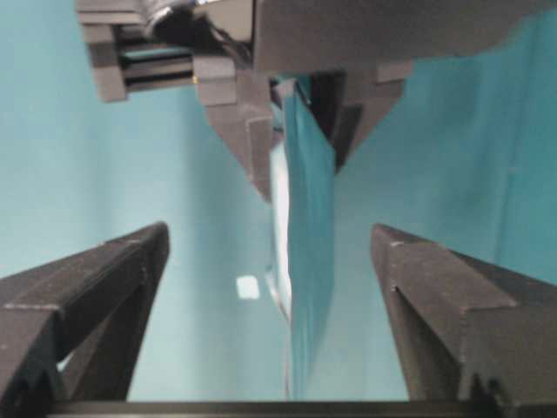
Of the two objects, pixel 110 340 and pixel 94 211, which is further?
pixel 94 211

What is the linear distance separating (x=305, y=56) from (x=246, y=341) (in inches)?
10.36

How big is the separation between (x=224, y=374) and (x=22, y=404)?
30.3cm

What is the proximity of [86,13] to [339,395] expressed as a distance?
0.293 meters

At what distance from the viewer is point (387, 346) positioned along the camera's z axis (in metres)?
0.372

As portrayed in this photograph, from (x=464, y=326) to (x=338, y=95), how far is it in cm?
15.1

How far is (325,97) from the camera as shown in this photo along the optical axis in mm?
241

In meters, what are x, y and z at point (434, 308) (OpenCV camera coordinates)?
(0.029, 0.017, 0.103)

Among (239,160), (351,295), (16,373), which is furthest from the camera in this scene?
(351,295)

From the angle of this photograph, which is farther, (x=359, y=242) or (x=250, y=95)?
(x=359, y=242)

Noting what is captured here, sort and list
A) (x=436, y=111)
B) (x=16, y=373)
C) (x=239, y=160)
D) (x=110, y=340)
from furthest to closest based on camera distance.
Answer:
1. (x=436, y=111)
2. (x=239, y=160)
3. (x=110, y=340)
4. (x=16, y=373)

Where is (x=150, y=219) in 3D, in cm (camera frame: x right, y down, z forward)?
(-7.3, 0.1, 32.9)

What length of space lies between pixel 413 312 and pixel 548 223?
257 millimetres

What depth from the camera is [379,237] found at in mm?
139

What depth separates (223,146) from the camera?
1.029ft

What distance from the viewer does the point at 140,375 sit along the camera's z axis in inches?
14.63

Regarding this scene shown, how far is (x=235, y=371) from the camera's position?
37.3 centimetres

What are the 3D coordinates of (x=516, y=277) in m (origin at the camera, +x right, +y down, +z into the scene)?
(0.044, 0.011, 0.104)

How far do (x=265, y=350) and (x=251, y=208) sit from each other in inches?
3.94

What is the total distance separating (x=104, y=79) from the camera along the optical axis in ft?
0.688

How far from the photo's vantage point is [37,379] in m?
0.086

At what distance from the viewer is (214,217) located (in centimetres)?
33.0

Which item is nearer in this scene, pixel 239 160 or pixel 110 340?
pixel 110 340
